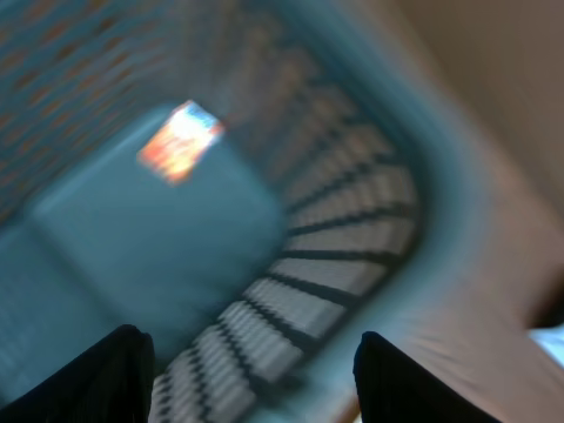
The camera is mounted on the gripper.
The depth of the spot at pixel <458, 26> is 54 centimeters.
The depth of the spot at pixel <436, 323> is 50 centimeters.
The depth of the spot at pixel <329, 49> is 22 centimeters.
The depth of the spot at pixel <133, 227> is 41 centimeters.
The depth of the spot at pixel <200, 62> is 35 centimeters.
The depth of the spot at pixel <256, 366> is 24 centimeters.
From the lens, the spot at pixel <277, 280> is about 37 centimeters away.
